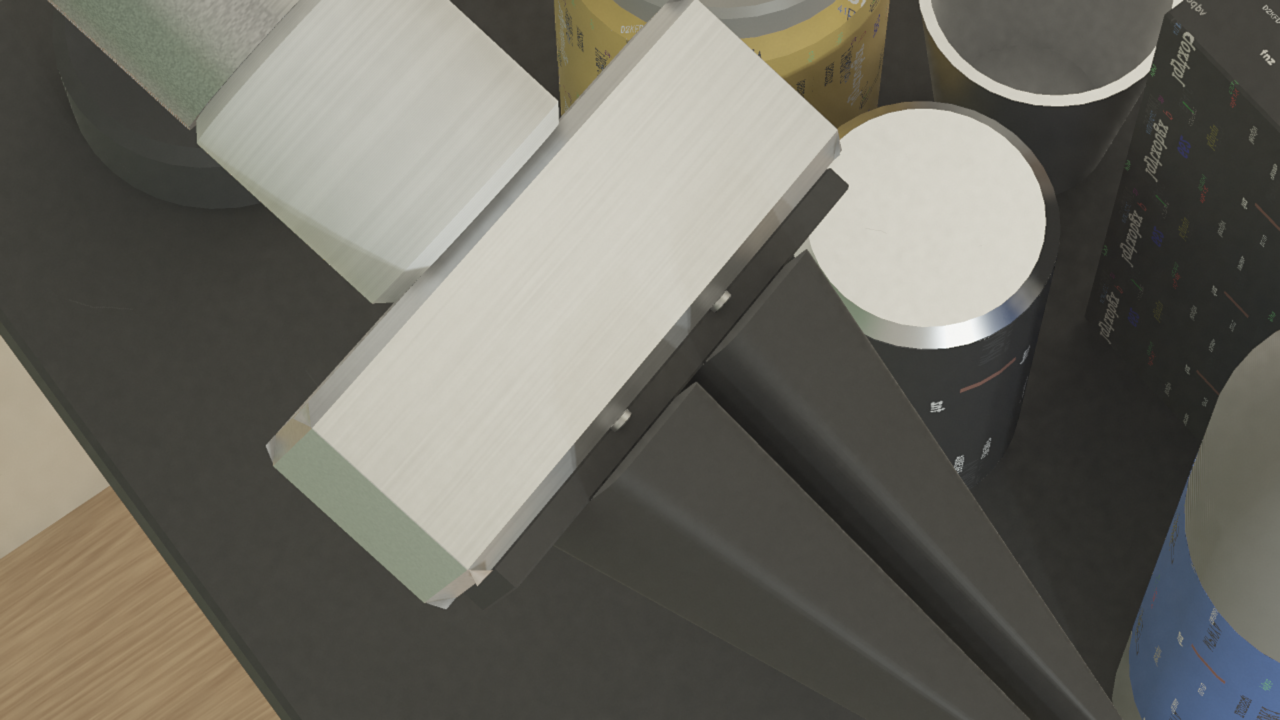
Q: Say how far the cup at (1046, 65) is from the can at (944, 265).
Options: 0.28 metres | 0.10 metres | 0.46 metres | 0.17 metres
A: 0.17 metres
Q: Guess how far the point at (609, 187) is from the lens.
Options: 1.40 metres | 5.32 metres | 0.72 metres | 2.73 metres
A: 0.72 metres
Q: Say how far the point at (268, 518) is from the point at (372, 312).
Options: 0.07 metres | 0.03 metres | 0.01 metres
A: 0.07 metres
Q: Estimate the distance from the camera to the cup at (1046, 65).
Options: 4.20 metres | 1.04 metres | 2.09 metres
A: 1.04 metres
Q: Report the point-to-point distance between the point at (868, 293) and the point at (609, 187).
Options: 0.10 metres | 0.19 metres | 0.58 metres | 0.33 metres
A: 0.19 metres
